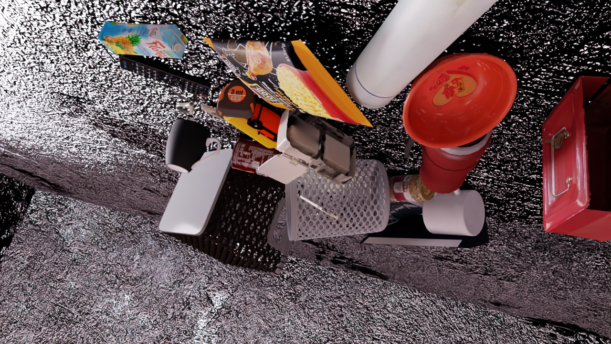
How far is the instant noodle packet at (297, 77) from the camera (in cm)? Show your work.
Endpoints: (203, 38), (371, 126)
Actual size ≈ 25.4 cm
Apparent size = √((371 - 203)² + (126 - 38)²) = 190 px
Focal length ≈ 440 px
Depth = focal length × actual size / apparent size = 440 × 25.4 / 190 = 58.8 cm
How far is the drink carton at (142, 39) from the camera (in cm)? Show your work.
Endpoints: (98, 35), (186, 41)
Actual size ≈ 12.6 cm
Apparent size = √((186 - 98)² + (41 - 35)²) = 88 px
Depth = focal length × actual size / apparent size = 440 × 12.6 / 88 = 63.0 cm
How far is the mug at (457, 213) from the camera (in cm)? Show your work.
Endpoints: (422, 213), (485, 213)
Actual size ≈ 12.8 cm
Apparent size = 485 - 422 = 63 px
Depth = focal length × actual size / apparent size = 440 × 12.8 / 63 = 89.4 cm
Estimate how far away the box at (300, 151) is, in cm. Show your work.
Endpoints: (257, 170), (355, 170)
Actual size ≈ 16.3 cm
Apparent size = 355 - 257 = 98 px
Depth = focal length × actual size / apparent size = 440 × 16.3 / 98 = 73.2 cm
